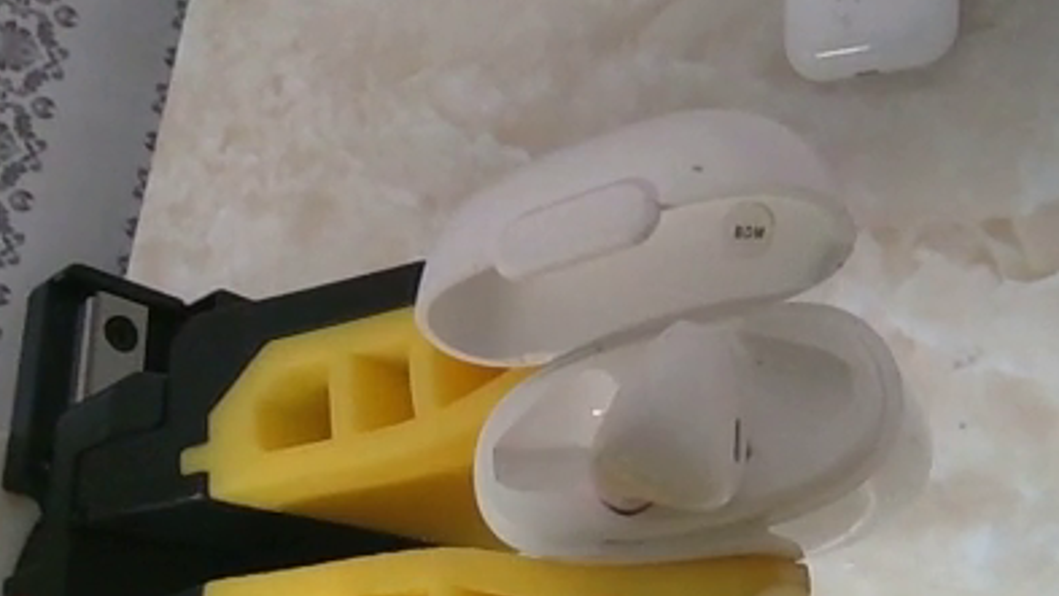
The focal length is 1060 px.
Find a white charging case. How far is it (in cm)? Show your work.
Location: (699, 413)
Opposite edges: (594, 142), (731, 554)
Size in the image = √((731 − 594)² + (554 − 142)²) = 434 px
Real size ≈ 4.6 cm
Distance = focal length × real size ÷ size in the image = 1060 × 4.6 ÷ 434 = 11.2 cm
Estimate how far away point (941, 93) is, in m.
0.355
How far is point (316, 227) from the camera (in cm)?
54.1
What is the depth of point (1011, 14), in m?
0.345
